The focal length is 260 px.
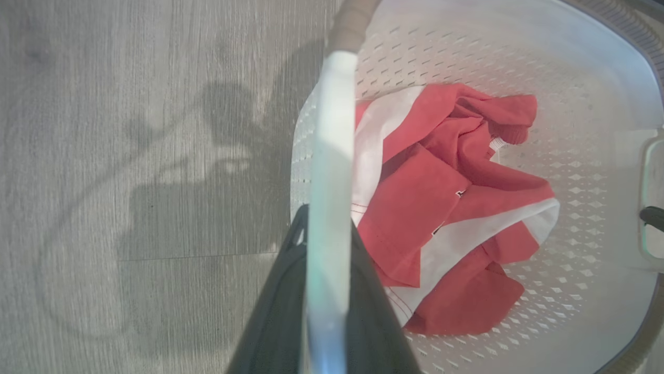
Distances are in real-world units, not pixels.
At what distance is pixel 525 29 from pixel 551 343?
0.744 feet

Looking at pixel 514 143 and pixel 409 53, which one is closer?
pixel 409 53

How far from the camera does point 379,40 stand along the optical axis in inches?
6.04

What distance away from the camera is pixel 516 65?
7.64 inches

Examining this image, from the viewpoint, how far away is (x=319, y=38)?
242 mm

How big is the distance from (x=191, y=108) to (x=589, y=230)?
36.5cm

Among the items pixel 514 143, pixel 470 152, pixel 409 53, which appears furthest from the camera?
pixel 514 143

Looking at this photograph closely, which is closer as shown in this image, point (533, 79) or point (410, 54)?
point (410, 54)

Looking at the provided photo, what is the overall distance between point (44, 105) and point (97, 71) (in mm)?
47

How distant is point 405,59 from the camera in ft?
0.580

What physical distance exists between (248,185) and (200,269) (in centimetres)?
8.4

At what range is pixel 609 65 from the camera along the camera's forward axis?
0.173 metres

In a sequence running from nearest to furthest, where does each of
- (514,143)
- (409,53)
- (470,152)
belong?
(409,53)
(470,152)
(514,143)

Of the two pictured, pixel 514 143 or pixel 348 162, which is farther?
pixel 514 143

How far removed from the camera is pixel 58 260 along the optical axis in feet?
0.639

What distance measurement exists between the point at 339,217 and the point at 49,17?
0.281 metres

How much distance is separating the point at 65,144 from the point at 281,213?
0.178 metres

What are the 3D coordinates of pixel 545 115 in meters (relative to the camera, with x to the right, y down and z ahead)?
(0.201, -0.067, 0.236)

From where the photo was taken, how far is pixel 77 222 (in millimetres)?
197

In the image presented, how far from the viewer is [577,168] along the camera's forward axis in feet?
0.758

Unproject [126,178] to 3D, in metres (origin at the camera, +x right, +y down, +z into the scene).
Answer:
(-0.166, -0.007, 0.204)

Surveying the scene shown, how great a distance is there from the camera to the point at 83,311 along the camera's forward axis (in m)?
0.203

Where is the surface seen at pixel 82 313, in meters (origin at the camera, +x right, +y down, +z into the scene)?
(-0.204, 0.104, 0.202)
